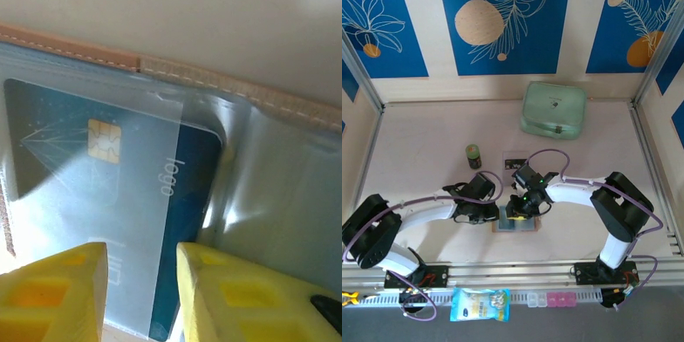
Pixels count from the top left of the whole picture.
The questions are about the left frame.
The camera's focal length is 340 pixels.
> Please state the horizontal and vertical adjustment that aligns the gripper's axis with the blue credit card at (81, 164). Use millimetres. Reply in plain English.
Go 17 mm to the left and 26 mm up.
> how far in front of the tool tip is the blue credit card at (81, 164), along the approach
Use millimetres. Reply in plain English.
Something like 8 mm.
